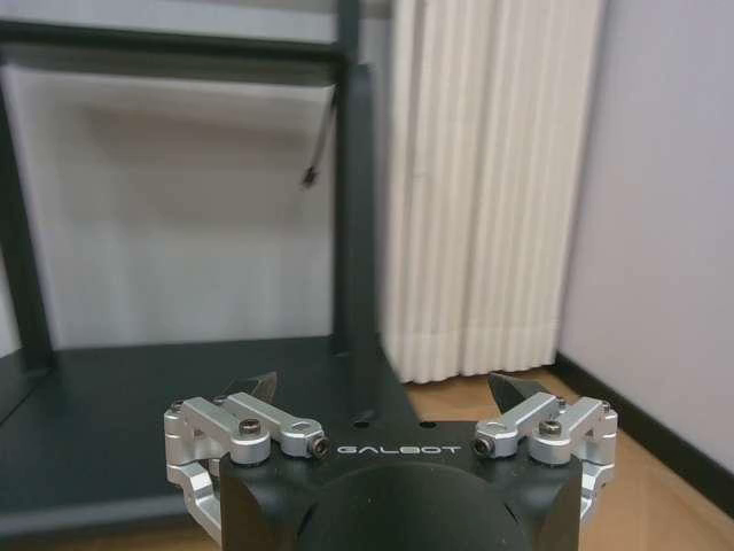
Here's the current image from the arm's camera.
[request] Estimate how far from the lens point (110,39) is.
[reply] 48.7 centimetres
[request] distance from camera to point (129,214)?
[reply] 82.2 centimetres
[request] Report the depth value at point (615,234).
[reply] 80.0 centimetres
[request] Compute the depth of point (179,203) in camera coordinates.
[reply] 83.7 centimetres
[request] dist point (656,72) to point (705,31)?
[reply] 8.0 centimetres
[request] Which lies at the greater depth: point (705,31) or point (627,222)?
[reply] point (627,222)
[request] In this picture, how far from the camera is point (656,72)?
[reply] 70.1 centimetres
